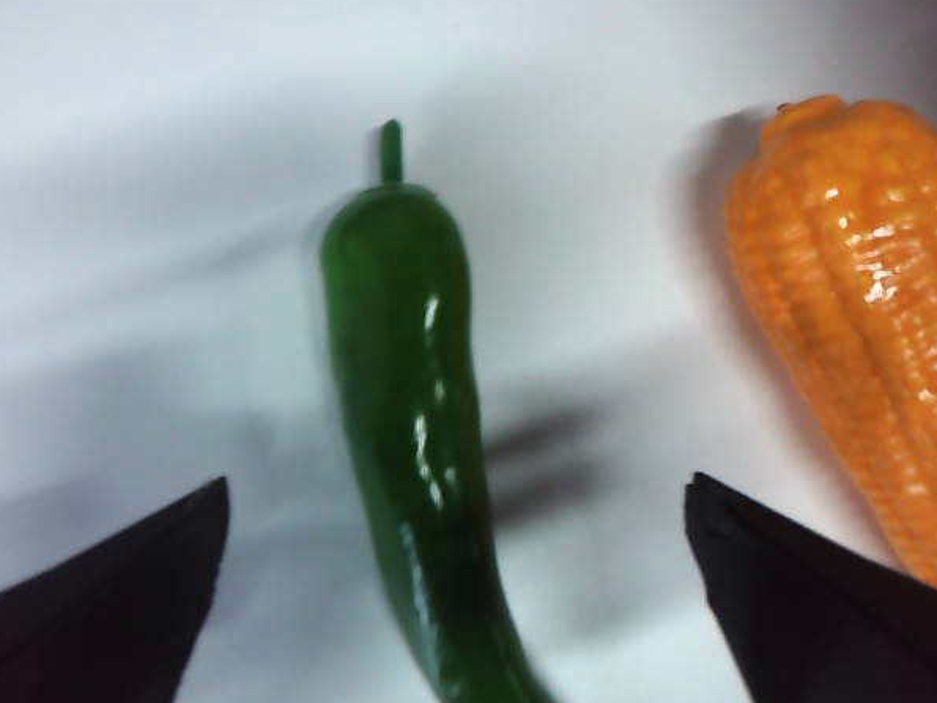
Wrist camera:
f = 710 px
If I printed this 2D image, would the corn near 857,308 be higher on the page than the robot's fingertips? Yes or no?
Yes
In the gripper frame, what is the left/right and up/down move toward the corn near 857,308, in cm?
8.0 centimetres right / 3.0 centimetres up
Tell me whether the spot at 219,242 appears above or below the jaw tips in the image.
Above
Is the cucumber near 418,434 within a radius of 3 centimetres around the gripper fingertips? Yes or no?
Yes
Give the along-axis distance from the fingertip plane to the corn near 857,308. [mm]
24 millimetres
